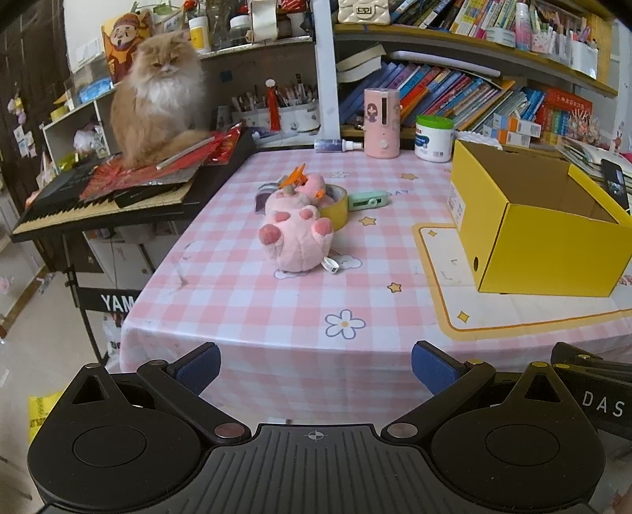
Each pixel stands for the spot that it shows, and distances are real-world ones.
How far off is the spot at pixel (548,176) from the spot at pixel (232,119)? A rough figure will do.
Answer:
875 millimetres
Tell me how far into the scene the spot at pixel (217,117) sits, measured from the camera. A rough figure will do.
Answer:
786 millimetres
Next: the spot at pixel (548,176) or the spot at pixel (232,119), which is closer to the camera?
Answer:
The spot at pixel (548,176)
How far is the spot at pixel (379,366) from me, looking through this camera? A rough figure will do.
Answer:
269 millimetres
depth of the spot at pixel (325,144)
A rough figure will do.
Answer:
668 millimetres
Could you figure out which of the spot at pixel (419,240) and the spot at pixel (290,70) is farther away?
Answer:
The spot at pixel (290,70)
